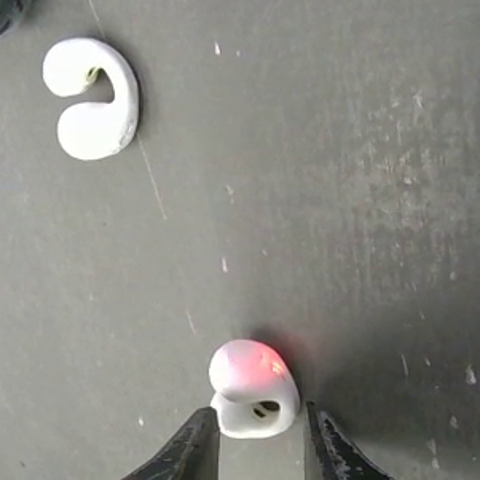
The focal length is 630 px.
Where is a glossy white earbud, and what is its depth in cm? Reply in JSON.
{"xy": [93, 129], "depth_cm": 14.7}
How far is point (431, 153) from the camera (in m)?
0.108
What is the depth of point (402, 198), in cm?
11.4
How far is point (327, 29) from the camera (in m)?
0.111
